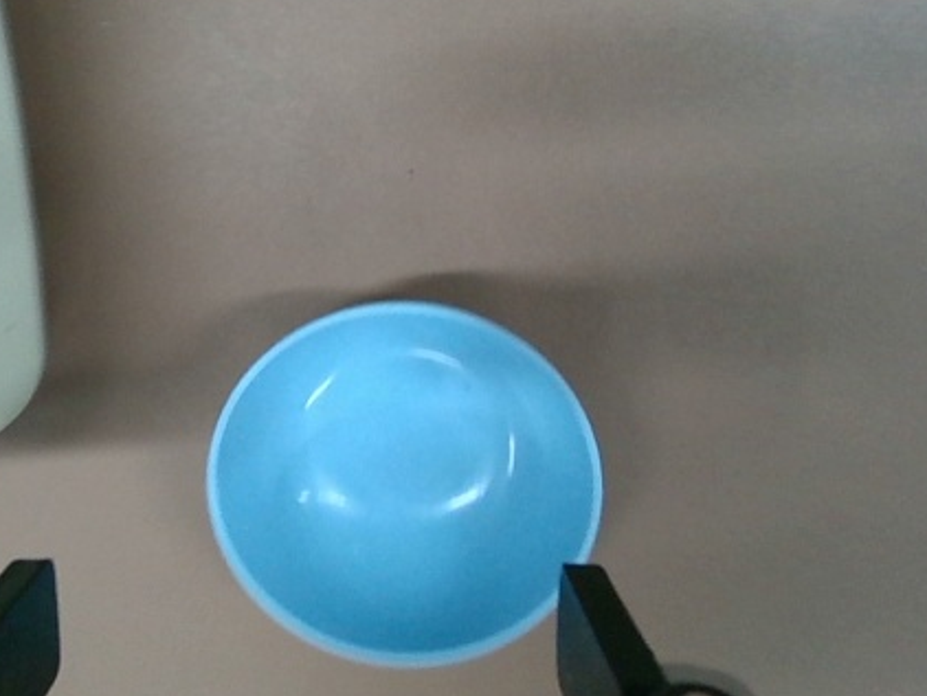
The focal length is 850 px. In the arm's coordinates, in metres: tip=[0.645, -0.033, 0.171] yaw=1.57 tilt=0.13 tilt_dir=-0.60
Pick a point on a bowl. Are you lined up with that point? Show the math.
Bowl: at (405, 475)
Spot straight below the gripper: (363, 379)
Gap right in the picture: about 0.015 m
Gap up in the picture: about -0.039 m
Picture right, in the arm's axes = (cos(yaw), sin(yaw)) = (cos(1.57), sin(1.57)) = (0.001, 1.000)
Picture up, in the arm's axes = (-sin(yaw), cos(yaw)) = (-1.000, 0.001)
Move = gap right * picture right + gap up * picture up = 0.015 * (0.001, 1.000) + (-0.039) * (-1.000, 0.001) = (0.039, 0.015) m
New position = tip + move = (0.645, -0.033) + (0.039, 0.015) = (0.684, -0.018) m
Length of the move = sqrt(0.039^2 + 0.015^2) = 0.042 m
Lined up (within 0.02 m)? 0.042 >= 0.02, so no
